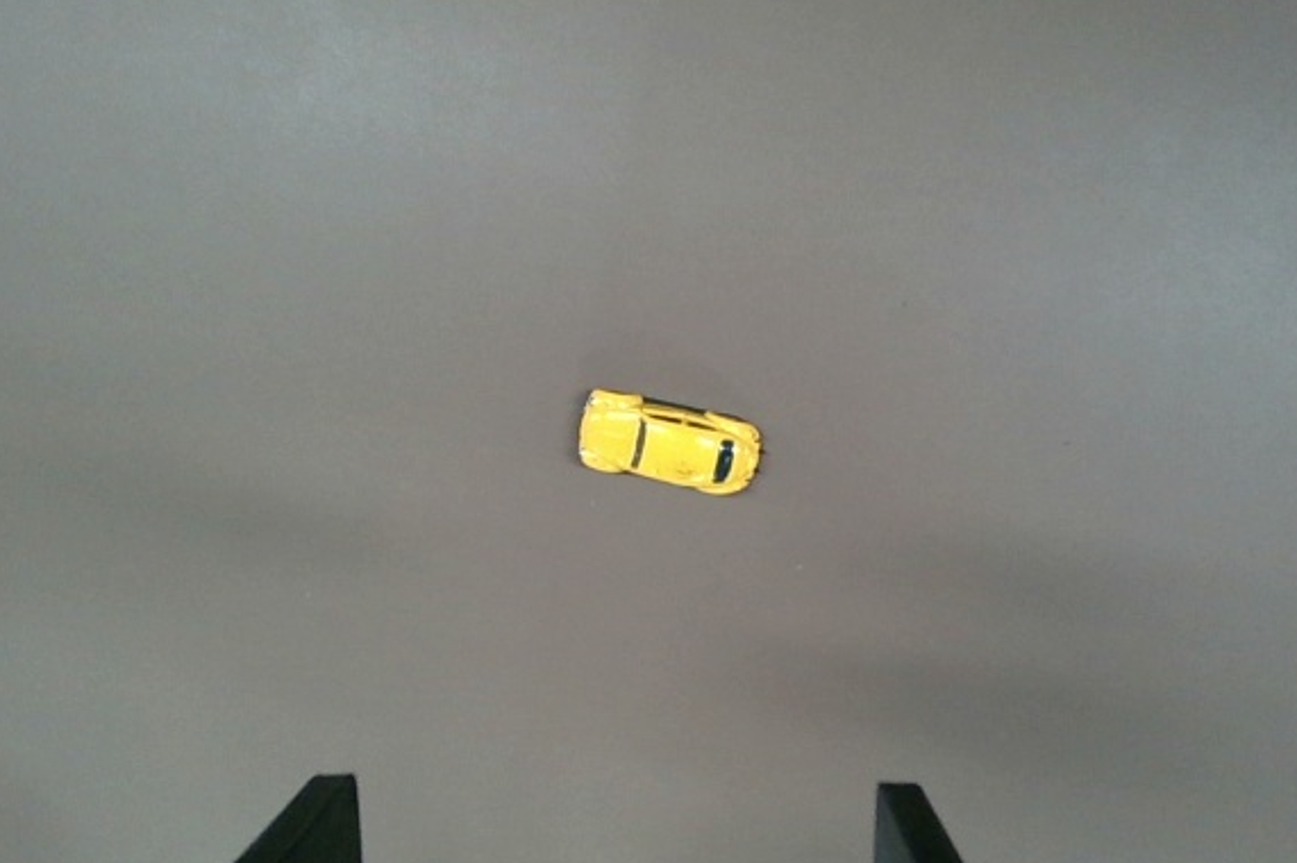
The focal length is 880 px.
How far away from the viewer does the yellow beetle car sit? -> approx. 0.500 metres
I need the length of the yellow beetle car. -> approx. 0.106 metres
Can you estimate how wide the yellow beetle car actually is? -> approx. 0.044 metres
